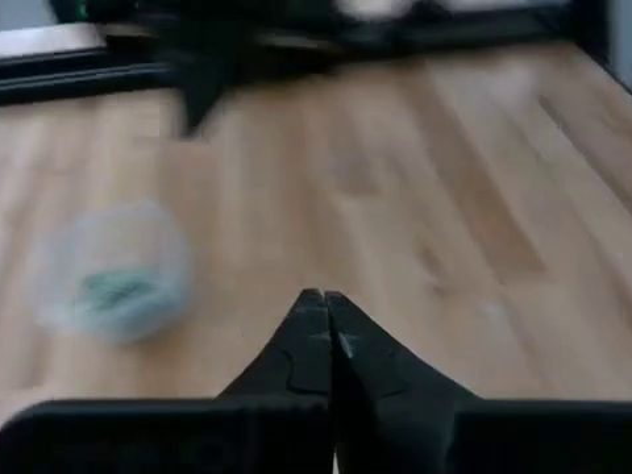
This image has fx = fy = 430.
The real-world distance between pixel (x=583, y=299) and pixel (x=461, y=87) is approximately 286 millimetres.
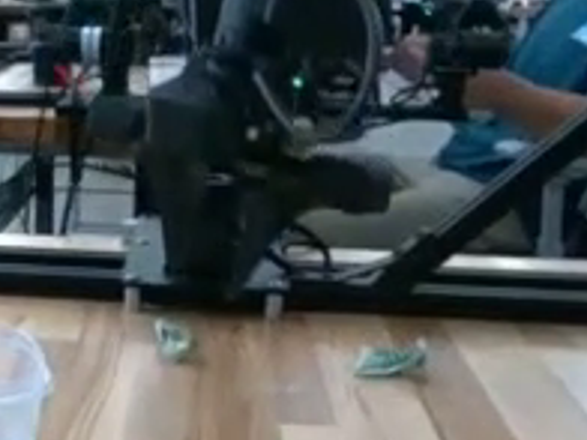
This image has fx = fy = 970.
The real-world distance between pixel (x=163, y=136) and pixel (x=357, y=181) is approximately 116 millimetres.
